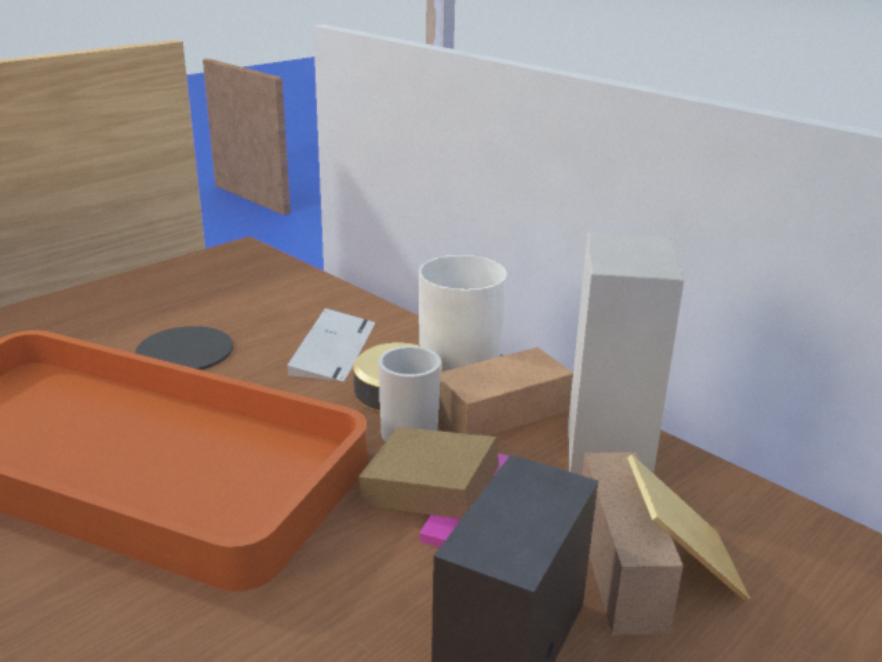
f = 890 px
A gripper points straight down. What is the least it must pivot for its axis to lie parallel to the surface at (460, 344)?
about 2 degrees
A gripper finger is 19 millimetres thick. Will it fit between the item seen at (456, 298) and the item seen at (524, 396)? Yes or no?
yes
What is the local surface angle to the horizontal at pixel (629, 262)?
about 0 degrees
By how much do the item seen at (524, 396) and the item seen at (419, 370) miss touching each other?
about 11 millimetres
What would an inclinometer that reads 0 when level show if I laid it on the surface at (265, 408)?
about 90 degrees
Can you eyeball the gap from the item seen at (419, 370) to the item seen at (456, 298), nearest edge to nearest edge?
about 76 millimetres
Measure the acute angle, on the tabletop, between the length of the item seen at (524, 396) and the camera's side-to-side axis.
about 29 degrees
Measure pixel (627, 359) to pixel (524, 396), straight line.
about 138 millimetres
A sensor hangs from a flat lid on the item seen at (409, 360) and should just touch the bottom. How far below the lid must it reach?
about 70 millimetres
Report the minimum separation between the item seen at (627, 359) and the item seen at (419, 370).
about 116 millimetres
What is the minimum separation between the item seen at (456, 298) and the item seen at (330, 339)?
about 65 millimetres
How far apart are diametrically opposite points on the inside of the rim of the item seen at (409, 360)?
about 47 millimetres
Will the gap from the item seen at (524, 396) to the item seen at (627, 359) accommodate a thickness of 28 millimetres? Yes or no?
no
